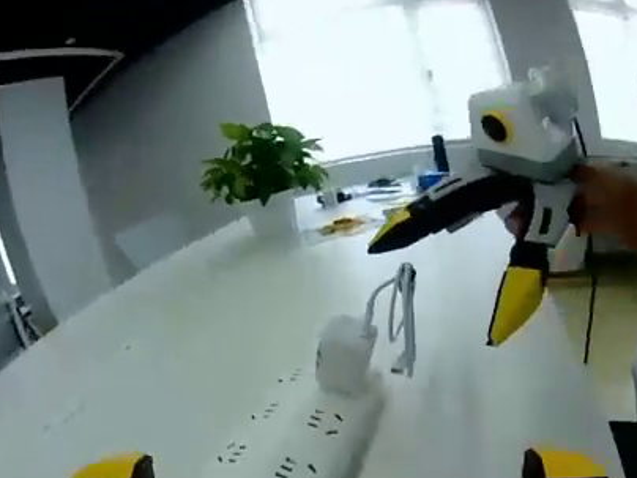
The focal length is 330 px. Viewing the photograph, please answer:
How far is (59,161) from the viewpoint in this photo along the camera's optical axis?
2.219 m

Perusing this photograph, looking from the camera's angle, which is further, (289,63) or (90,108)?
(90,108)

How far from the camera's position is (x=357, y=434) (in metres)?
0.202

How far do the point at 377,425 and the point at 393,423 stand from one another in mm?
12

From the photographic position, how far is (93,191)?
316.4 cm

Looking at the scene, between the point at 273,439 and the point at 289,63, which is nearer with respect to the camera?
the point at 273,439

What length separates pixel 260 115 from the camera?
7.923ft

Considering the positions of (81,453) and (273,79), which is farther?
(273,79)

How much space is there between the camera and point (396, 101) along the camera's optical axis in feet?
7.014

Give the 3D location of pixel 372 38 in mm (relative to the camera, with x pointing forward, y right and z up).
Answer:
(2061, 362, 1458)

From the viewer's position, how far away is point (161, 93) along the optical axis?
2.627 m

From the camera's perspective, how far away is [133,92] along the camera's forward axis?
106.86 inches

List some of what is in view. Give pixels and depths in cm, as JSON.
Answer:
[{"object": "white desk", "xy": [473, 429], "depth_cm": 18.4}]

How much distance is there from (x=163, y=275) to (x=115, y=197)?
281.0 cm

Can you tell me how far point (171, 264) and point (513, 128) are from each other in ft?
3.523

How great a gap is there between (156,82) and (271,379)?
3.179 metres

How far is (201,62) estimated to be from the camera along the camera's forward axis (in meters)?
2.440

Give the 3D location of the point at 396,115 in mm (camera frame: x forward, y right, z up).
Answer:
(2163, 522, 868)
